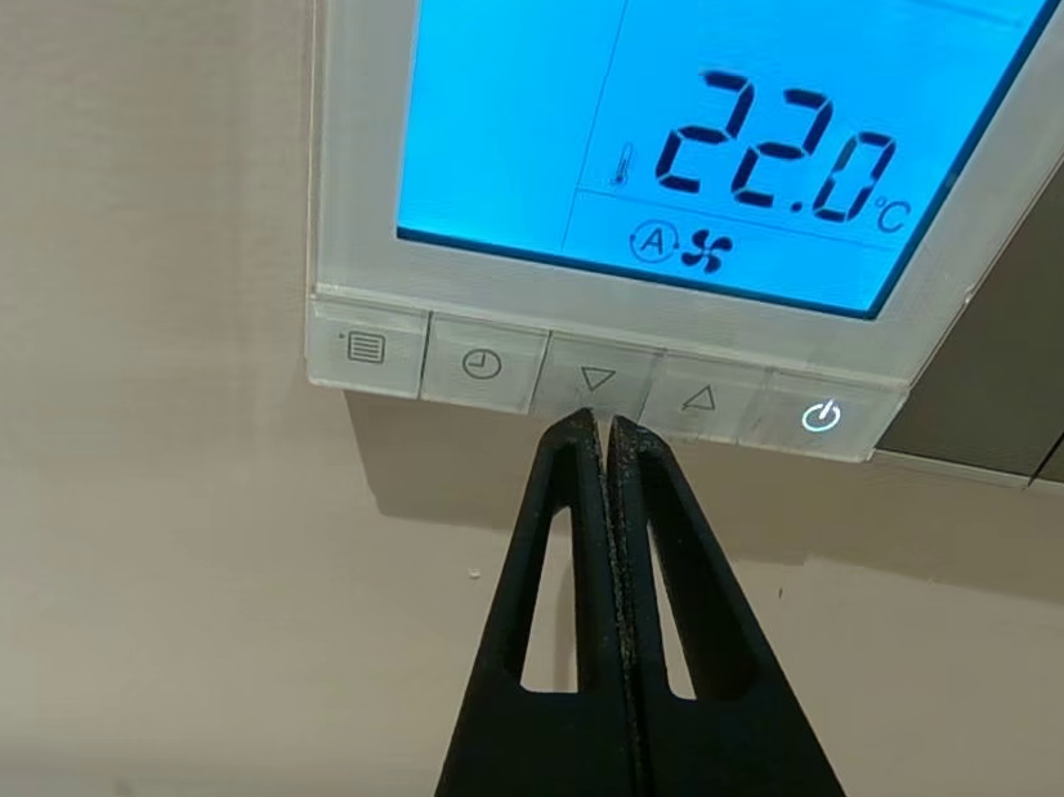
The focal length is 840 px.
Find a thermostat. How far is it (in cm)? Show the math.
Pixel: (673, 197)
Edges: (313, 226), (1015, 226)
Apparent size = 1015 − 313 = 702 px
Actual size ≈ 8.6 cm
Depth = focal length × actual size / apparent size = 840 × 8.6 / 702 = 10.3 cm
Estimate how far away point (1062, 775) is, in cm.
23.8
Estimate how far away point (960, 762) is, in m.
0.23
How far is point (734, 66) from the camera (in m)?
0.09
